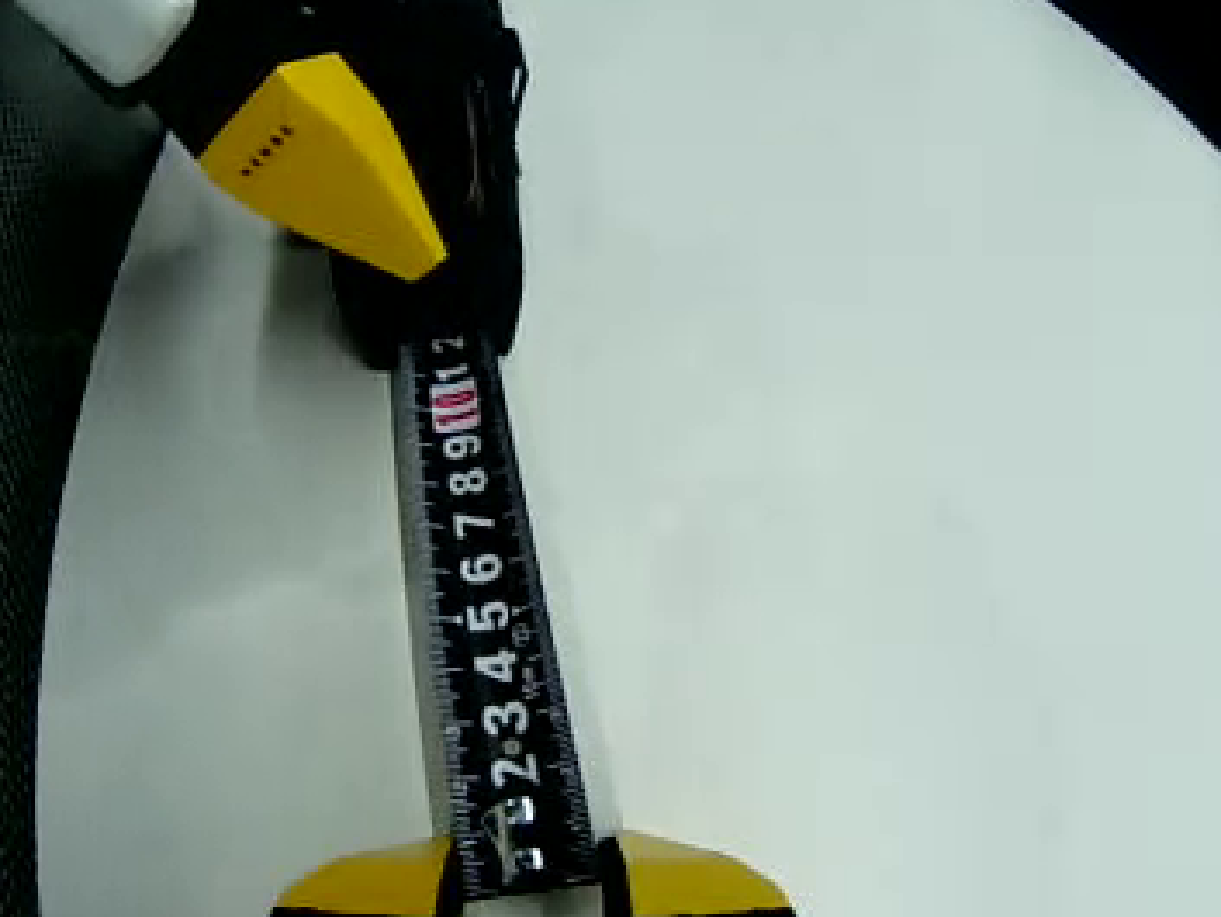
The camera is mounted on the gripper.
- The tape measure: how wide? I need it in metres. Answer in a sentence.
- Edge to edge, the tape measure spans 0.024 meters.
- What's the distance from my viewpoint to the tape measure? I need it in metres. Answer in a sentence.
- The estimated depth of the tape measure from the camera is 0.119 meters.
